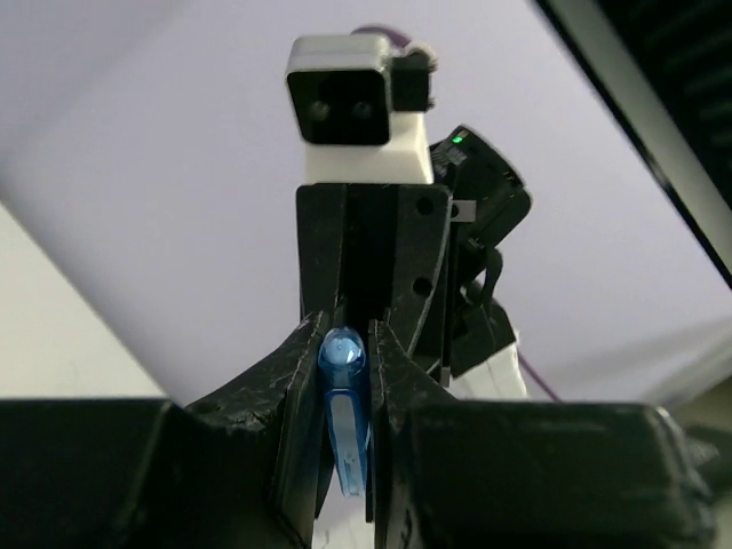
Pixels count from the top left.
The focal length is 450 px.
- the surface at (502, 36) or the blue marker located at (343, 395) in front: the blue marker located at (343, 395)
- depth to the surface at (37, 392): 55.7 cm
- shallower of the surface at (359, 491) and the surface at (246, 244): the surface at (359, 491)
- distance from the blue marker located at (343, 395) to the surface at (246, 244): 71.1 cm
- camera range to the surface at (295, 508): 7.9 cm
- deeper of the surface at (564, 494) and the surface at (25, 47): the surface at (25, 47)
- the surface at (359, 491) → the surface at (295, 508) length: 5.6 cm
